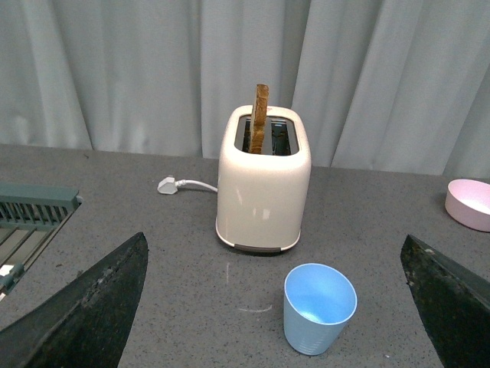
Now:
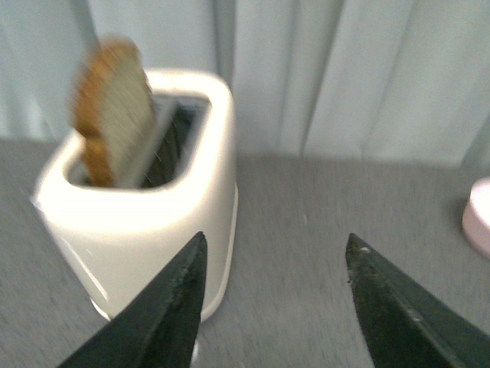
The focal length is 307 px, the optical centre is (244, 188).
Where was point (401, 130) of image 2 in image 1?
[399, 148]
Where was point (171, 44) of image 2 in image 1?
[250, 89]
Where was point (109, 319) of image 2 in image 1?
[234, 246]
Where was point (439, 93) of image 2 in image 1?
[423, 122]
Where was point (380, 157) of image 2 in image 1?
[385, 168]
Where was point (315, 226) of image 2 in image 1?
[348, 207]
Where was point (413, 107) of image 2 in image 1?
[407, 132]
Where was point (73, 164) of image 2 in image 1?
[237, 145]
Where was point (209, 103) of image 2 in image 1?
[291, 120]
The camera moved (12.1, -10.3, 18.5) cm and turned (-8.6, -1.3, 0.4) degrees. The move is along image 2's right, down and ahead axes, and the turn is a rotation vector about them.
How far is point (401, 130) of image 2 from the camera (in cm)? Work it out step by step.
Same point in image 1: (399, 148)
Lens distortion: small
Corrected for the turn = (399, 148) rotated by (8.6, 1.3, -0.4) degrees = (413, 98)
Disparity in y = 98 - 130 = -32 px
Pixels from centre = 98 - 188 = -90 px
Depth = (focal length * move down - pixels from centre * move ahead) / disparity = (307 * (-10.3) - (-90) * 18.5) / (-32) = (-3162.1 - (-1665)) / (-32) = -1497.1 / (-32) = 46.8 cm
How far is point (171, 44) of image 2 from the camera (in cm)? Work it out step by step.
Same point in image 1: (250, 89)
Lens distortion: small
Corrected for the turn = (250, 89) rotated by (8.6, 1.3, -0.4) degrees = (257, 35)
Disparity in x = 257 - 171 = 86 px
Pixels from centre = 257 - 244 = 13 px
Depth = (focal length * move right - pixels from centre * move ahead) / disparity = (307 * 12.1 - 13 * 18.5) / 86 = (3714.7 - 240.5) / 86 = 3474.2 / 86 = 40.4 cm
